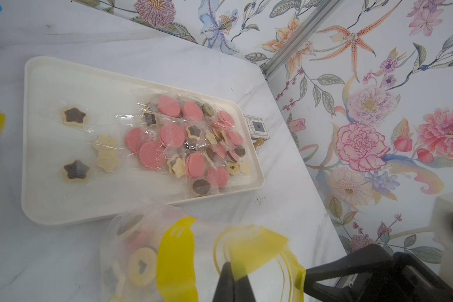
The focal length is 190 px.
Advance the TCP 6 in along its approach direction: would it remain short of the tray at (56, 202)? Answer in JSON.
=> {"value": false}
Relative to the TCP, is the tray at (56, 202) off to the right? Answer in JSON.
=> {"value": false}
